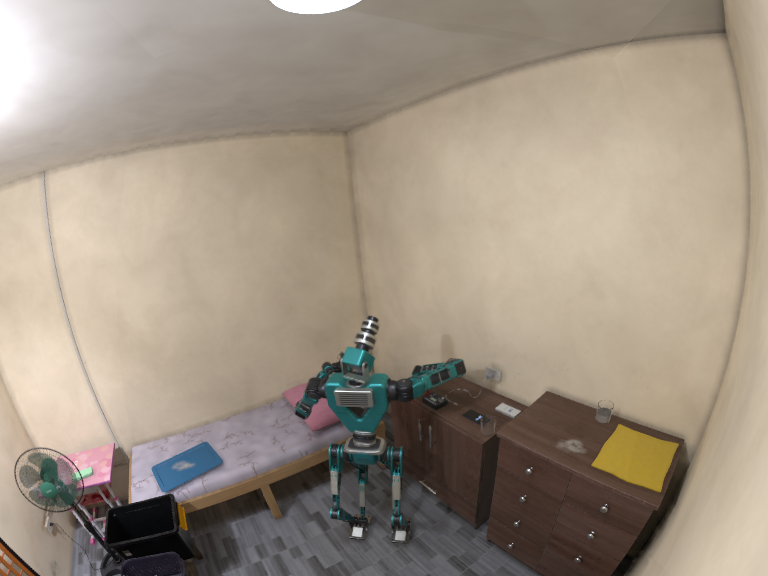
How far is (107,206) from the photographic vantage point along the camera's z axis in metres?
1.688

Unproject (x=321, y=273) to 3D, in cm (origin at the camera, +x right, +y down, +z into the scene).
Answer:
(-50.4, -11.7, 271.6)

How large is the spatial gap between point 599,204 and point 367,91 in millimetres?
1309

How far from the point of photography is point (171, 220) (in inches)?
77.84

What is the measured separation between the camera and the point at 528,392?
5.697ft

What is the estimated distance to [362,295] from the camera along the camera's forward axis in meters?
2.976

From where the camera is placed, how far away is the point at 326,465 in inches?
98.05

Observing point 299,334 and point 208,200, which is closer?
point 208,200

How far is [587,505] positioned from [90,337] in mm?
2985

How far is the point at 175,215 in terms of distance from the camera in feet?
6.522

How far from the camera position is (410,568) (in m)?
1.513

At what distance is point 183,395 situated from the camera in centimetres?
217.1

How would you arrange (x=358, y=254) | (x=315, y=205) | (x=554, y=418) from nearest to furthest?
(x=554, y=418), (x=315, y=205), (x=358, y=254)

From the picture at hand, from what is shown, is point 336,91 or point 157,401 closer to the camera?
point 336,91

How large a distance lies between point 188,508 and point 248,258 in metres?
1.778

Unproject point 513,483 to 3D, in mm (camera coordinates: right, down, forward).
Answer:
(615, 929, 1355)

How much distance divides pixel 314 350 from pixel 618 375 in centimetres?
224.6

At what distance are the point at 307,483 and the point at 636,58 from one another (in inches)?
126.64

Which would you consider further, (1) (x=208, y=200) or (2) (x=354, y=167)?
(2) (x=354, y=167)

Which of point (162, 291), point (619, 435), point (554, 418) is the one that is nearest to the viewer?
point (619, 435)

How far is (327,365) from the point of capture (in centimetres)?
183.3

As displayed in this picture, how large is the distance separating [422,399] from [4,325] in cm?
295.0

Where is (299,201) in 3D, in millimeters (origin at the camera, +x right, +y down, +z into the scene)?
(-650, -665, 2508)
